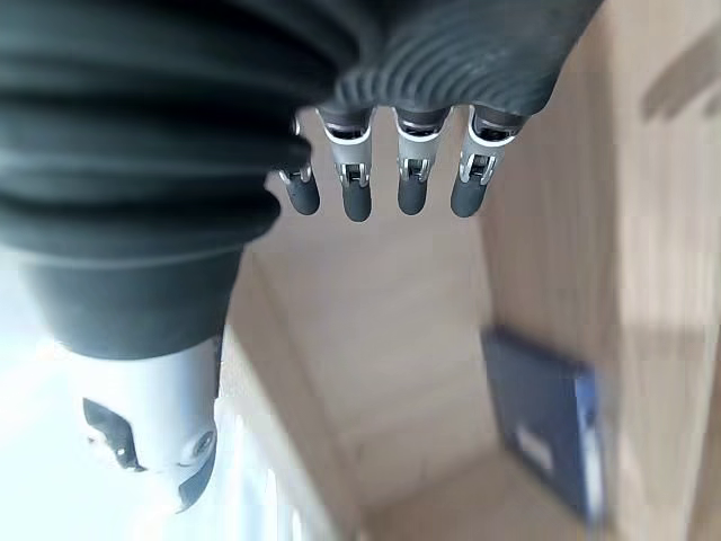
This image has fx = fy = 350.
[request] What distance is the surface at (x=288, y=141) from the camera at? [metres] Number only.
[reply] 0.068
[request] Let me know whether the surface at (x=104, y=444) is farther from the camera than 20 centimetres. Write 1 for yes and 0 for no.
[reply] 0
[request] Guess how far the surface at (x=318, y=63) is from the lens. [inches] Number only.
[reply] 2.5
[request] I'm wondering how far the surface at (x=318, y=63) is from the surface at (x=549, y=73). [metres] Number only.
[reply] 0.058
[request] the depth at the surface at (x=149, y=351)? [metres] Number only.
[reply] 0.077
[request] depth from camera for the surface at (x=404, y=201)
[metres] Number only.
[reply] 0.182
